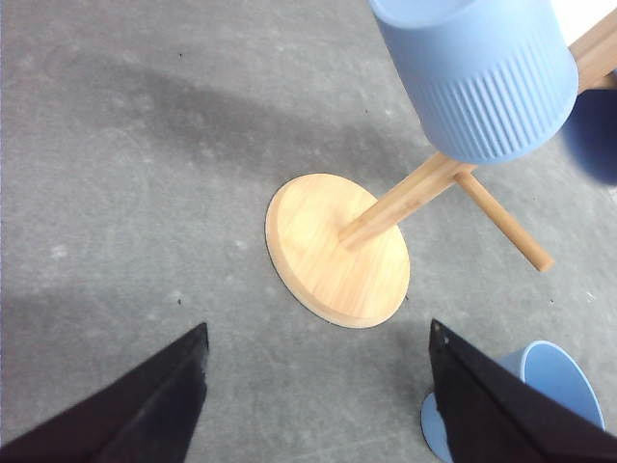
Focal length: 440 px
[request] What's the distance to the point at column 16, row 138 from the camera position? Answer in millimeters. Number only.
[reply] 298
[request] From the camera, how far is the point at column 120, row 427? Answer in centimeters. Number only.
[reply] 7.7
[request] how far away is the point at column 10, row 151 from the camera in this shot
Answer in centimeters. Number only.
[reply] 29.1
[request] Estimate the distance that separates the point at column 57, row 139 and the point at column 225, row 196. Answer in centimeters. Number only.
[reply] 12.5
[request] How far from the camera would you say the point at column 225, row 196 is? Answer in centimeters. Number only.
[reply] 36.7
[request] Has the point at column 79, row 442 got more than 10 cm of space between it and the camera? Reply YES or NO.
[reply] NO
